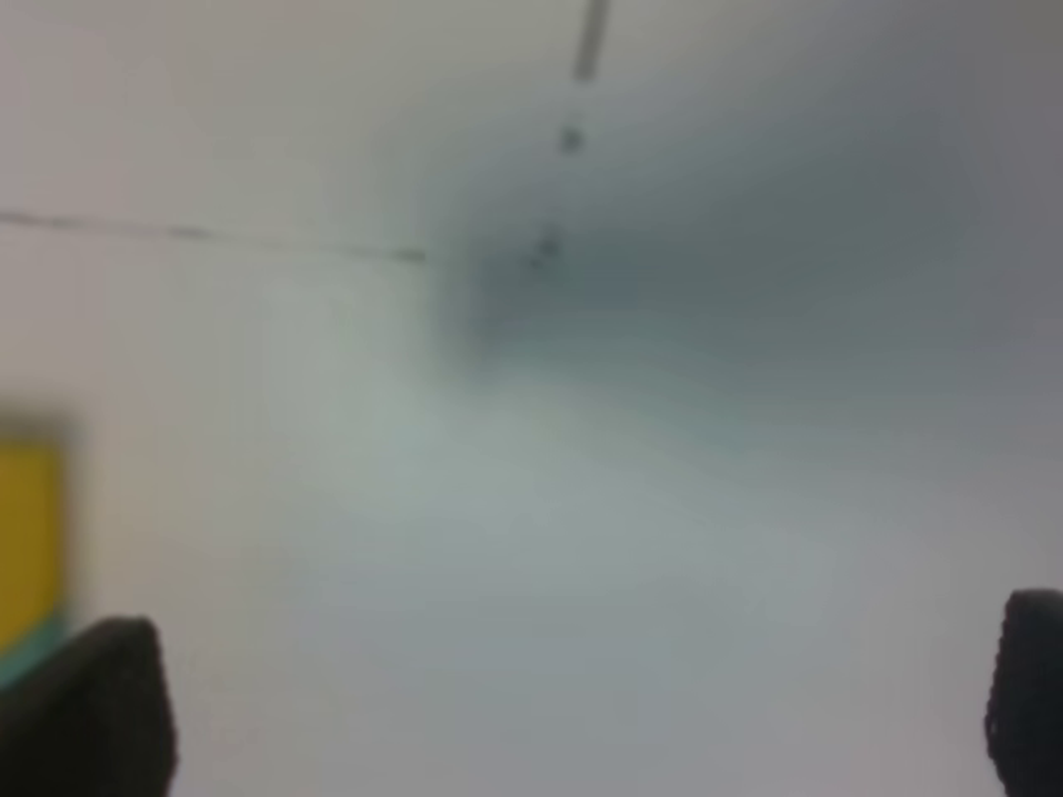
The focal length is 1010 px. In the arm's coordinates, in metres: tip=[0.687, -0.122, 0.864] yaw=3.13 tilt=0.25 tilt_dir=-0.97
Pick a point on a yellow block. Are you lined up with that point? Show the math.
Yellow block: at (29, 525)
Going straight down, the gripper lands at: (599, 453)
Gap right in the image ≈ -0.125 m
Gap up in the image ≈ -0.018 m
Image right, in the arm's axes = (cos(yaw), sin(yaw)) = (cos(3.13), sin(3.13)) = (-1.000, 0.012)
Image up, in the arm's axes = (-sin(yaw), cos(yaw)) = (-0.012, -1.000)
Move = gap right × image right + gap up × image up = -0.125 × (-1.000, 0.012) + (-0.018) × (-0.012, -1.000) = (0.125, 0.016) m
Target = tip + move = (0.687, -0.122) + (0.125, 0.016) = (0.812, -0.106) m
Length of the move = √(0.125² + 0.016²) = 0.126 m
Lined up (within 0.02 m)? 0.126 ≥ 0.02, so no
